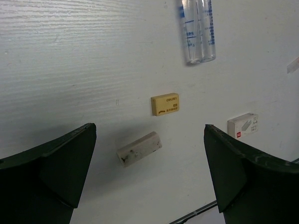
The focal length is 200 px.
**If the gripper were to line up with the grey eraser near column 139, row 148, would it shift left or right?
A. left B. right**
A

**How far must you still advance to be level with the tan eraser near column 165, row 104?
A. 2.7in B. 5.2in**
A

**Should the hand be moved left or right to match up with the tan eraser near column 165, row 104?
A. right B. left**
A

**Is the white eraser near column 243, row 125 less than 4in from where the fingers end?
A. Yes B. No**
B

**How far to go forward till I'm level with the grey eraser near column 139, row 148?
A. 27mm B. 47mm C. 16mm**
A

